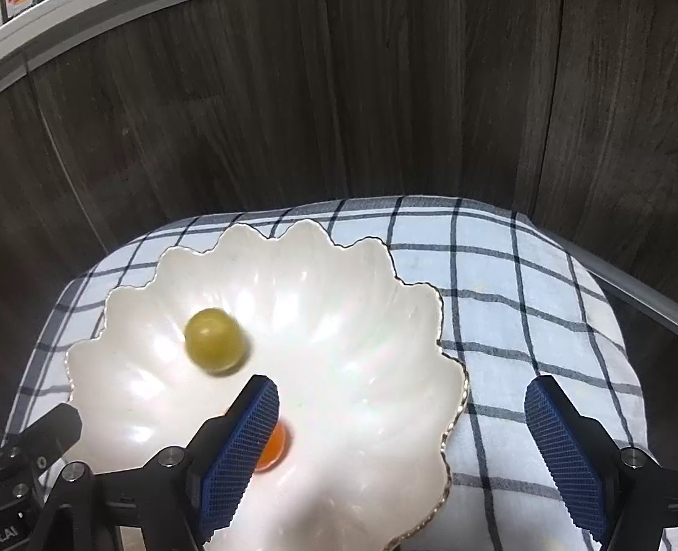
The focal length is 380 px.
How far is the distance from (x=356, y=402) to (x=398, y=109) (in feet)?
1.379

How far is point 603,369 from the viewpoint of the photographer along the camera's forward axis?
0.735 ft

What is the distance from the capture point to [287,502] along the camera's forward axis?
0.676 feet

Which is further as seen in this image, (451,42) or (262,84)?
(262,84)

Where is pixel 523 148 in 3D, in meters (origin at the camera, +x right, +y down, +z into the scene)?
(0.205, -0.146, 0.374)

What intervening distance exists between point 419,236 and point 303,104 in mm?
362

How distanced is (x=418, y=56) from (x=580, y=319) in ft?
1.213

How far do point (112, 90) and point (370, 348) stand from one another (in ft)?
1.473

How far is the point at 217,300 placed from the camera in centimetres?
31.3

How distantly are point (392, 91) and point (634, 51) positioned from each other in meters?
0.342

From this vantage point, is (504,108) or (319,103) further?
(319,103)

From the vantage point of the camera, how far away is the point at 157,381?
0.926 feet

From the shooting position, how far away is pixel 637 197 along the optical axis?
28.5cm

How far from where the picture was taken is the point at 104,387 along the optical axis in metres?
0.251

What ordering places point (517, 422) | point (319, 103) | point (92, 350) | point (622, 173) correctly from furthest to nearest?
point (319, 103) > point (622, 173) > point (92, 350) > point (517, 422)

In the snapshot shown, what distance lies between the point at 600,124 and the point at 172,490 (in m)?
0.406

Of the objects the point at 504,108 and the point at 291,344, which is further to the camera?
the point at 504,108

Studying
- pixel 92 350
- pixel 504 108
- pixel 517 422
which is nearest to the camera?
pixel 517 422

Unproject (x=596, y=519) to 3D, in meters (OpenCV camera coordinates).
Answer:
(0.051, 0.052, 0.053)

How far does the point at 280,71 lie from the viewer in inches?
20.70

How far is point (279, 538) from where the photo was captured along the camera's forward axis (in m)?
0.188

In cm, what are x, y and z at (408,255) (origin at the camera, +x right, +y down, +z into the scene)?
(6.5, -1.9, 34.9)

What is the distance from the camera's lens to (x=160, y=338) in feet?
0.970
